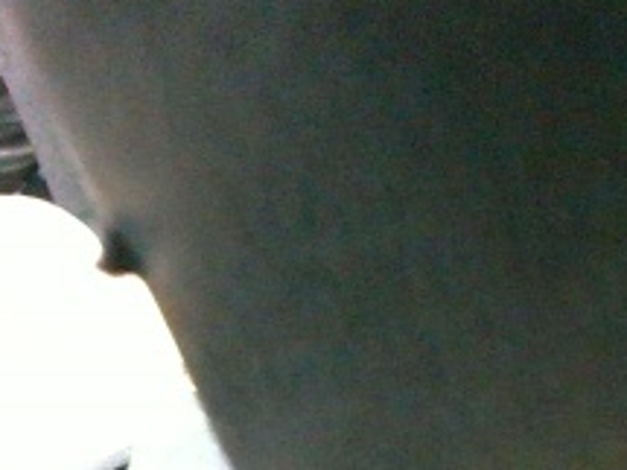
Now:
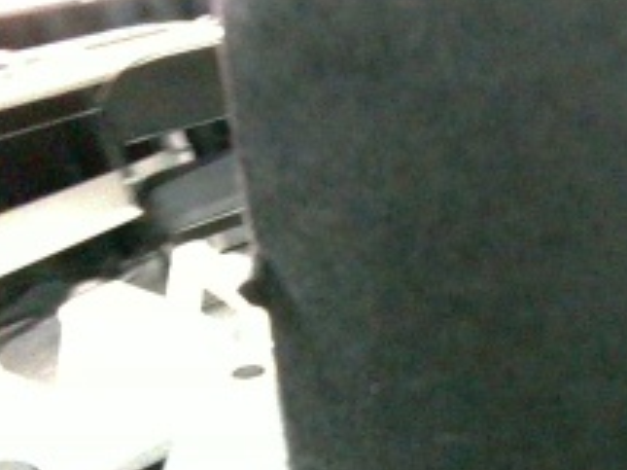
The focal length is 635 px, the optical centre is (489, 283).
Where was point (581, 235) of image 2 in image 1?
moved
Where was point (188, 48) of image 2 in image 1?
out of view
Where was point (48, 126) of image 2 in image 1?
out of view
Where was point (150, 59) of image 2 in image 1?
out of view
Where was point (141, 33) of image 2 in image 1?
out of view
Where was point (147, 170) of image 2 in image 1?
out of view
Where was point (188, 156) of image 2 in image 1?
out of view
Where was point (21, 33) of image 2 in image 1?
out of view
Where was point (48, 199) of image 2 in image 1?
out of view
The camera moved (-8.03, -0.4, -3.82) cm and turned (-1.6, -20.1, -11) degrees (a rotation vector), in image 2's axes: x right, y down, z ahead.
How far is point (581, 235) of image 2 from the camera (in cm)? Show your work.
Same point in image 1: it moved, so can't triangulate
Depth by eye ~ 4.2 cm
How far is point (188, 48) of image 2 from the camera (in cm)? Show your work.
Same point in image 1: out of view, so can't triangulate
Depth by eye ~ 138.6 cm
